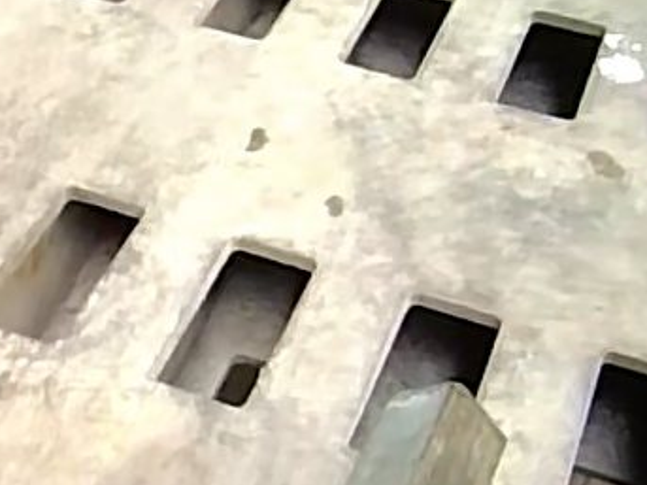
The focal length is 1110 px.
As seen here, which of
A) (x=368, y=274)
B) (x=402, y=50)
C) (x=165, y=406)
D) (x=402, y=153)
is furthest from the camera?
(x=402, y=50)

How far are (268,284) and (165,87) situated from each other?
0.483 ft

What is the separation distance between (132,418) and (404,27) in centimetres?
49.2

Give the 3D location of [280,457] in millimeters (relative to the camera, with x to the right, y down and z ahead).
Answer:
(-21, 106, 544)

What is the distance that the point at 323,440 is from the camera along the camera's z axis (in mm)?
551

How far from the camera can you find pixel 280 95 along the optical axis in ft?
2.400

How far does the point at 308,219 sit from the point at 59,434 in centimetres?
19.5

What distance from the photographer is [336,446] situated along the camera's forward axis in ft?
1.804

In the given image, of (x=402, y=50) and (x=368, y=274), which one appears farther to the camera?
(x=402, y=50)

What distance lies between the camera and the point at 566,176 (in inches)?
26.96

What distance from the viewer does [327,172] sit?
678 mm

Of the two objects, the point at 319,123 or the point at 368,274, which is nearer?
the point at 368,274

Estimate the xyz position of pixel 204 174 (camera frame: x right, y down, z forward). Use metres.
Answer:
(-0.072, -0.041, 0.675)

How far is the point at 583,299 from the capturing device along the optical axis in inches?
24.28

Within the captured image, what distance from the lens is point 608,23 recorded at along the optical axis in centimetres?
79.2

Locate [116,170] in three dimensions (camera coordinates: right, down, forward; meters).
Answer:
(-0.126, -0.043, 0.670)

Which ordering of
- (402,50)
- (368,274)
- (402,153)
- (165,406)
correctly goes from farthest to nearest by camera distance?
(402,50), (402,153), (368,274), (165,406)

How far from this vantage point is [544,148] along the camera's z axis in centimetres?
70.3

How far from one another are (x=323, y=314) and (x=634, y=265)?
0.592ft

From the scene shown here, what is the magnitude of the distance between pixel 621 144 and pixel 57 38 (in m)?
0.380

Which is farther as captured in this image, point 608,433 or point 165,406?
point 608,433

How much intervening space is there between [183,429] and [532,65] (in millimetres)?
511

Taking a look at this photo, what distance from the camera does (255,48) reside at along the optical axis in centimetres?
76.3
